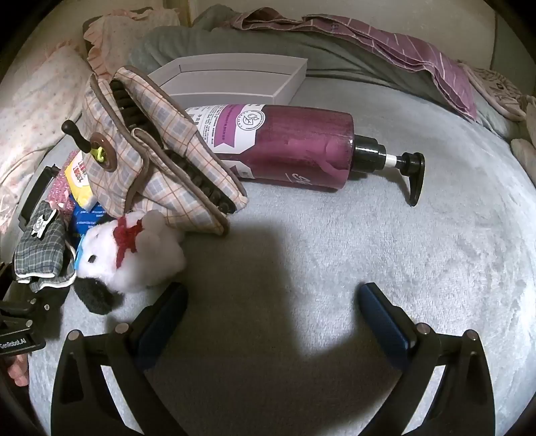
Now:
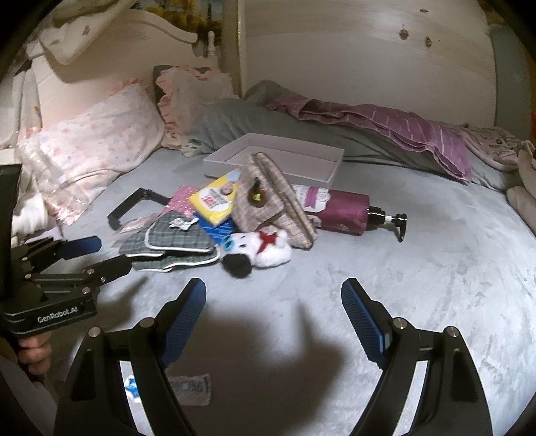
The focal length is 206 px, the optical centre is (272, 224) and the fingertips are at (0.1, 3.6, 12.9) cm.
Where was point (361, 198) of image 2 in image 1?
[337, 118]
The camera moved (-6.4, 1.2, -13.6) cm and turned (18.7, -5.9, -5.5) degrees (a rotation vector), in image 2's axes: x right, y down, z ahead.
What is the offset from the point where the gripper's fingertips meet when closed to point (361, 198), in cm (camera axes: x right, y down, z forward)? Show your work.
In image 1: (337, 118)
Lens distortion: too large to triangulate
Estimated depth ≈ 25.2 cm
Right of the camera ≈ 11.8 cm
Down from the camera ≈ -3.5 cm
From the fingertips = (right, down, depth) − fingertips = (11.8, -3.5, 25.2) − (0.1, 3.6, 12.9) = (11.7, -7.1, 12.3) cm
Would the fingertips close on that exact spot? no
